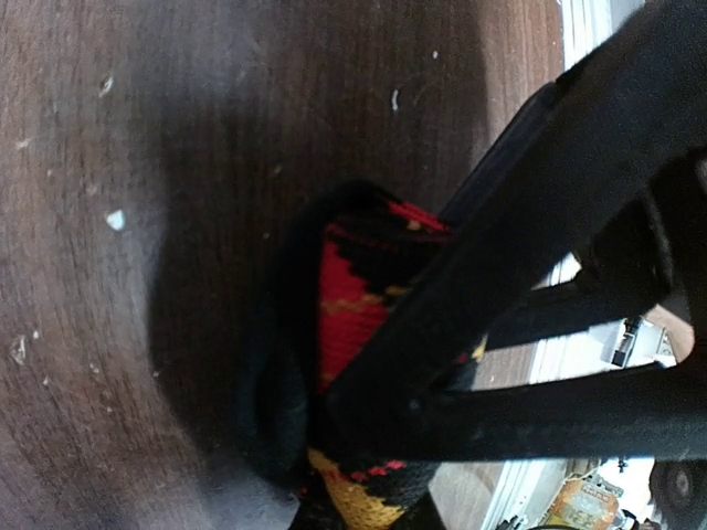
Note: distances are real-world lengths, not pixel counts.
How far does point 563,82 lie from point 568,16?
6.23 inches

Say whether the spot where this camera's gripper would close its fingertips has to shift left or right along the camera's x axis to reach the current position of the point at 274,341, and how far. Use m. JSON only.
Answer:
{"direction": "left", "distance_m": 0.019}

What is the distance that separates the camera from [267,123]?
0.066 meters

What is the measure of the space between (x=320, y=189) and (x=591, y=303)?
7.2cm

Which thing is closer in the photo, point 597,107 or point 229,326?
point 597,107

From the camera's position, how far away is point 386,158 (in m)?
0.089

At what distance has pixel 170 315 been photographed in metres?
0.061

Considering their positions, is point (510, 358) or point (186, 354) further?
point (510, 358)

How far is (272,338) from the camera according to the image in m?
0.073

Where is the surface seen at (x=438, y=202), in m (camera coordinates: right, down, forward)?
(0.022, -0.022, 0.107)

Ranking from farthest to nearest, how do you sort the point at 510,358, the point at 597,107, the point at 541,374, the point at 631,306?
the point at 541,374, the point at 510,358, the point at 631,306, the point at 597,107

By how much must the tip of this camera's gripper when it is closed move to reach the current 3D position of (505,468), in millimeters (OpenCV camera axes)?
(107, 94, 151)

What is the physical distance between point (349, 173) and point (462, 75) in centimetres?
5.6

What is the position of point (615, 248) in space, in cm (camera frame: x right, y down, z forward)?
(6.3, -0.7, 7.8)

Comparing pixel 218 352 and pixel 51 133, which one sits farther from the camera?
pixel 218 352

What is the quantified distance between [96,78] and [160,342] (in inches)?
1.85

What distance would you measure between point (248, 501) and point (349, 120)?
0.098 metres

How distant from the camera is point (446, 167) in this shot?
0.107 metres

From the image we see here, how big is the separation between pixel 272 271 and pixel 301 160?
2.3 centimetres

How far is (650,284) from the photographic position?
7.7cm

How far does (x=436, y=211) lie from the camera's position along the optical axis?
10.8 cm

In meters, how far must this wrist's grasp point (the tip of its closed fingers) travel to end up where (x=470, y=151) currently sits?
0.102

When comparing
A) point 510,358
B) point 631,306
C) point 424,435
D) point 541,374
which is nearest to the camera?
point 424,435

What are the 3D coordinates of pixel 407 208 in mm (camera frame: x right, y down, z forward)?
(9, -14, 75)

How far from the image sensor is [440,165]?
0.104 m

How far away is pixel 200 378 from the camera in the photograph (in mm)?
68

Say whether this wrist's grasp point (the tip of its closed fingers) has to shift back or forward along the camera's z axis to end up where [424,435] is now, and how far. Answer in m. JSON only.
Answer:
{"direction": "back", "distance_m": 0.038}
